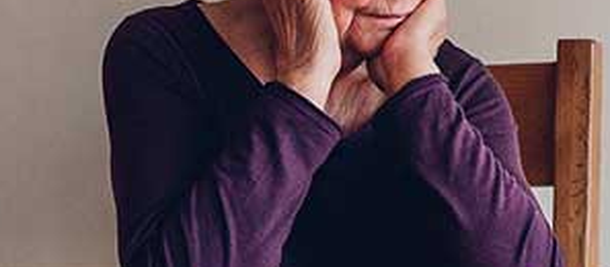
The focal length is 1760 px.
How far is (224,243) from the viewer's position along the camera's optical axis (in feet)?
4.69

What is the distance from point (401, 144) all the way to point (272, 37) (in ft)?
0.67

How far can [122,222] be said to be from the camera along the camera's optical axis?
4.92 ft

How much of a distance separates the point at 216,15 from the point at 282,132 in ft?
0.80

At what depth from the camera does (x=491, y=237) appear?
4.80ft

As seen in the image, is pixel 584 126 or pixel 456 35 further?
pixel 456 35

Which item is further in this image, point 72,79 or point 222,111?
point 72,79

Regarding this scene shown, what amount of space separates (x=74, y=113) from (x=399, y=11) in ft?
2.57

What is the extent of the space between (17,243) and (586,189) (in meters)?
0.95

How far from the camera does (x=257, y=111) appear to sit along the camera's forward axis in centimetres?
146

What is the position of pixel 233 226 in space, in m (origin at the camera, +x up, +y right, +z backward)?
(-0.08, -0.06, -1.43)

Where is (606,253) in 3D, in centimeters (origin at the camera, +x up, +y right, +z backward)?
(-14, 35, -205)

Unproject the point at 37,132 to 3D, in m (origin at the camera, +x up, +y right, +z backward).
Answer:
(0.00, -0.34, -2.25)

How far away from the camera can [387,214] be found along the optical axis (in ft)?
5.12

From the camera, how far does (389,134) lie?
152 centimetres

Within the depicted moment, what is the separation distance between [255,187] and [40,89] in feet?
2.88

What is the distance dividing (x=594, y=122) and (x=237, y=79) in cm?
32

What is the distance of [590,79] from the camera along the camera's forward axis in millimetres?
1561

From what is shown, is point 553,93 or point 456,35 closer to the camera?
point 553,93

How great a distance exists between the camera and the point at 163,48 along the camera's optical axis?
5.20ft

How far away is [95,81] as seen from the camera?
2237mm
